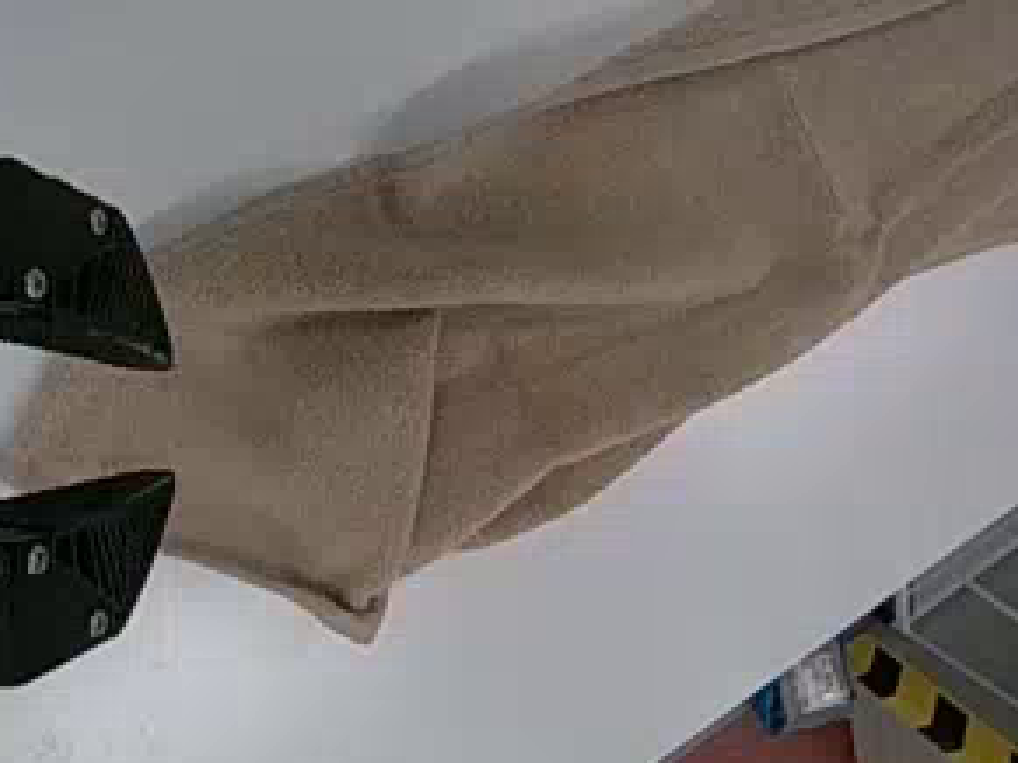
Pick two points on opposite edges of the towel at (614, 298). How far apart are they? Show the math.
Physical size ≈ 16.7 cm
Edges: (510, 112), (683, 421)
Size in the image = √((683 - 510)² + (421 - 112)²) = 354 px
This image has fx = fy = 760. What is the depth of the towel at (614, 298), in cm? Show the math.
Distance from the camera = focal length × physical size / size in the image = 760 × 16.7 / 354 = 35.9 cm
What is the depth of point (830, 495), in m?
0.492
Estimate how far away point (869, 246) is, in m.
0.381
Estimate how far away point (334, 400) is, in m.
0.327
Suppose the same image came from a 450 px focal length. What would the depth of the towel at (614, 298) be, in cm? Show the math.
Distance from the camera = focal length × physical size / size in the image = 450 × 16.7 / 354 = 21.2 cm
